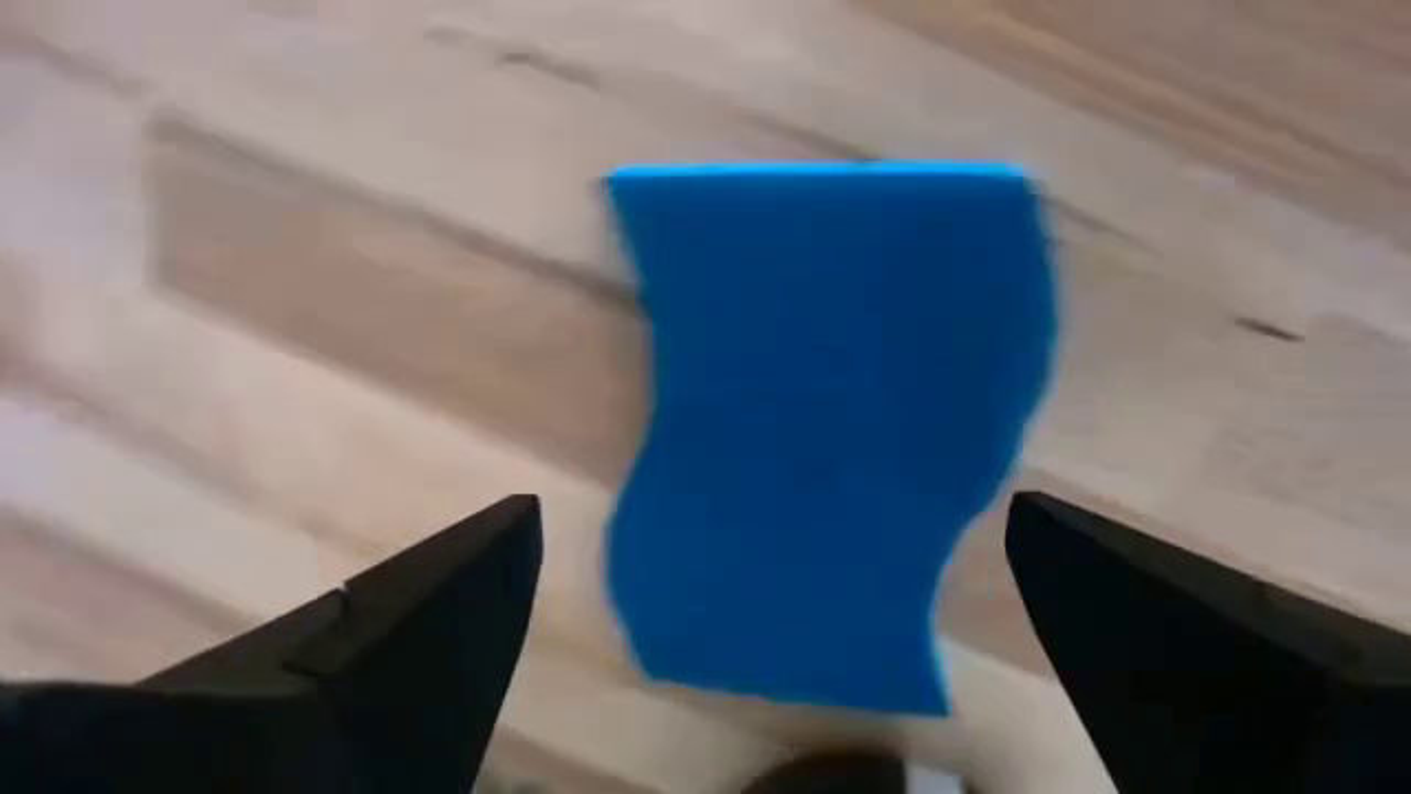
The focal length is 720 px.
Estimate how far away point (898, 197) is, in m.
0.113
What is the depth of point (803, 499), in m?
0.141
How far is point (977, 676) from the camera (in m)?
0.158
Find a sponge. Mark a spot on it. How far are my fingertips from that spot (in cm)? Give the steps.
Where the fingertips would meet: pixel (789, 518), depth ~ 10.9 cm
Sponge: pixel (827, 420), depth ~ 13.2 cm
Forward = object depth - fingertip depth = 13.2 - 10.9 = 2.3 cm
Right of the fingertips ~ 0.9 cm
Down from the fingertips ~ -1.4 cm
Distance = sqrt(forward**2 + right**2 + down**2) = sqrt(2.3**2 + 0.9**2 + (-1.4)**2) = 2.8 cm
